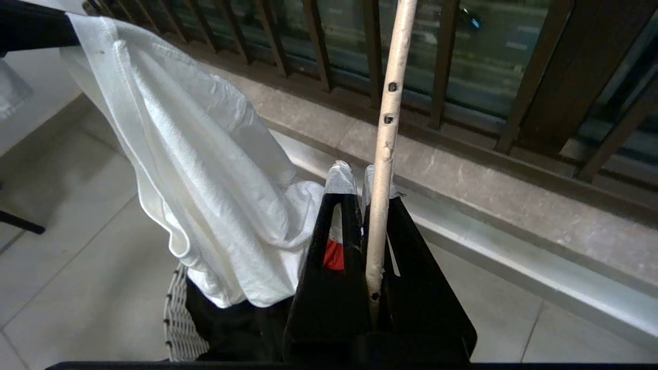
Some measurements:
What is the Euclidean distance between the shirt seen at (206, 169) and the point at (452, 79), in centimetres? Format: JSON
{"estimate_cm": 46.6}
From the camera, how far is the shirt seen at (206, 169), in centimetres? Format: JSON
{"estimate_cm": 32.4}
What's the camera's distance to the point at (84, 352), in centimetres? Format: JSON
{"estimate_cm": 91.3}
Measure how far the point at (84, 352) and the point at (29, 216) are from each other. I need it in centimetres. Format: JSON
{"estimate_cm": 62.3}
Estimate the real-world distance between the point at (76, 228) and the point at (102, 267). I need it in centimetres. Format: JSON
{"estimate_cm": 21.5}
